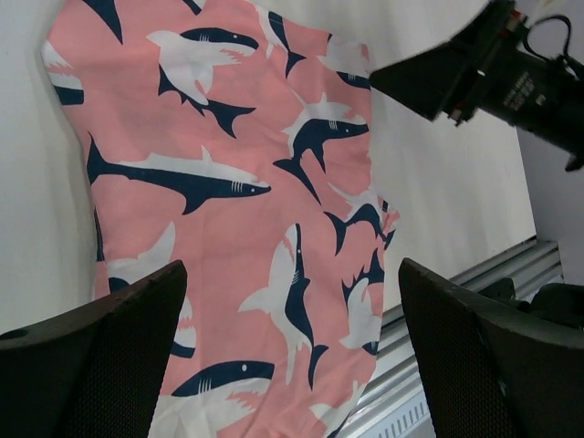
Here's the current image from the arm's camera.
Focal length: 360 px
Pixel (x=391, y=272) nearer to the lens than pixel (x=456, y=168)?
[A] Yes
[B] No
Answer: A
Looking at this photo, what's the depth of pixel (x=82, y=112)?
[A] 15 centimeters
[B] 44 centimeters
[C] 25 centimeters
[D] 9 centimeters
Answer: C
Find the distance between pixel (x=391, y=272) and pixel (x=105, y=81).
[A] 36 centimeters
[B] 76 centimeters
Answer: A
